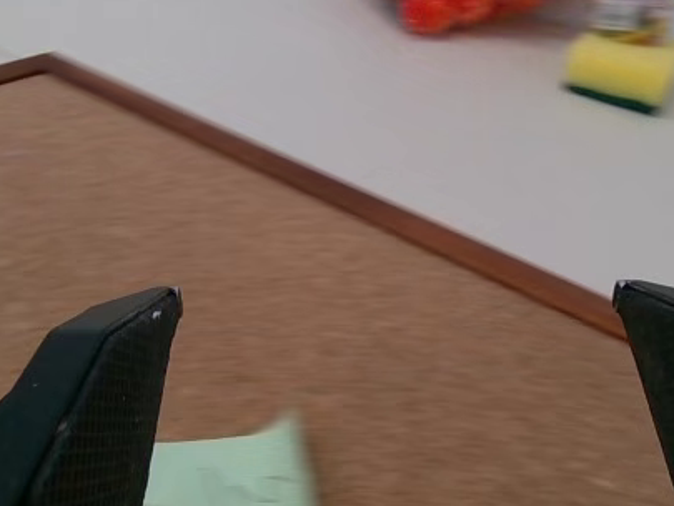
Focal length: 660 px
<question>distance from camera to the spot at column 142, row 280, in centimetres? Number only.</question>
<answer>21.9</answer>
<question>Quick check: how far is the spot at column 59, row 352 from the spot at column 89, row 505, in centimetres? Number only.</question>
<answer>1.7</answer>
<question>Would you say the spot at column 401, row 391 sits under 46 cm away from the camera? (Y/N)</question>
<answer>Y</answer>
